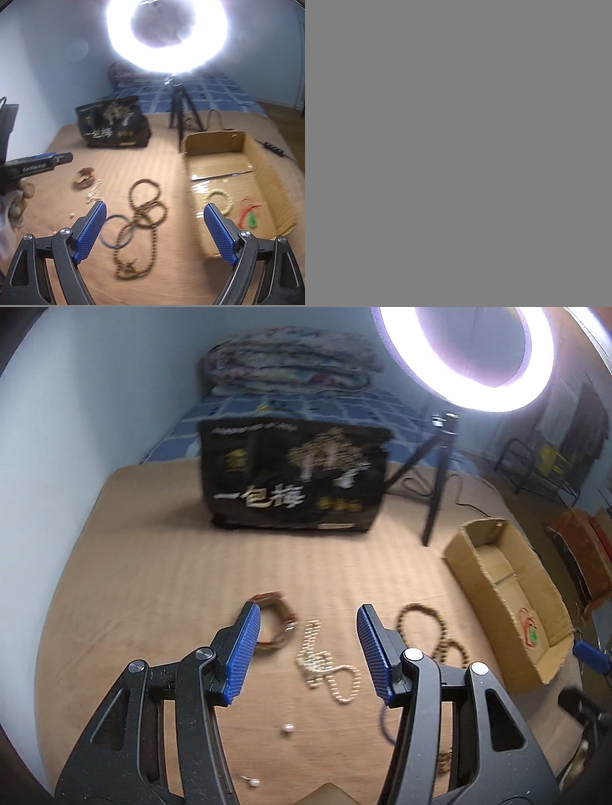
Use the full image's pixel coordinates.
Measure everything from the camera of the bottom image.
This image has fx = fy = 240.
> How much farther from the camera is the point at (306, 372) than the point at (120, 517)?
A) 91.6 centimetres B) 47.0 centimetres C) 178.4 centimetres
B
> Camera-to-black snack bag at pixel (293, 479) range?
A) 28.4 centimetres B) 46.0 centimetres
A
> Checking: how far is the black snack bag at pixel (293, 479) from the brown leather watch at pixel (277, 619)?
A) 16.7 centimetres B) 8.0 centimetres C) 34.6 centimetres D) 71.9 centimetres
A
> The brown leather watch at pixel (277, 619) and the point at (155, 676): which is further from the camera?
A) the point at (155, 676) B) the brown leather watch at pixel (277, 619)
B
> Estimate how far the point at (113, 565) lies from the point at (389, 495) in the physical scene.
A) 47.6 centimetres B) 25.5 centimetres
A
> Range to the point at (357, 594)?
A) 19.0 centimetres B) 27.3 centimetres C) 13.2 centimetres
B
> Check which of the point at (113, 565) and the point at (389, 495) is farther from the camera.
A) the point at (389, 495) B) the point at (113, 565)
A
